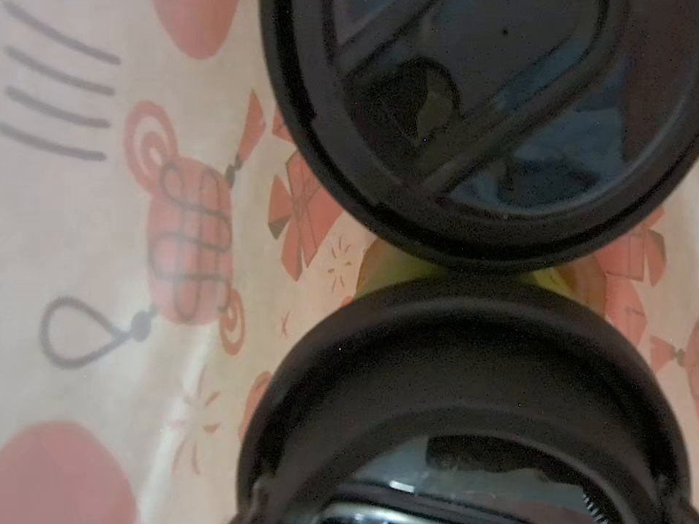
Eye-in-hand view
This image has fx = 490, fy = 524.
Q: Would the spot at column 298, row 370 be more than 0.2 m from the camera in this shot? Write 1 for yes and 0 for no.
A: 0
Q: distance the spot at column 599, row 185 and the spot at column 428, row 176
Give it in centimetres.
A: approximately 3.0 cm
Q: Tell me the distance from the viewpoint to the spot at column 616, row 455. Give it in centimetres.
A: approximately 6.8 cm
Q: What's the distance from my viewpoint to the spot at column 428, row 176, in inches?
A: approximately 3.4 in
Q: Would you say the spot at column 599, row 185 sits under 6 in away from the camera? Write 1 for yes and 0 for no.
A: 1
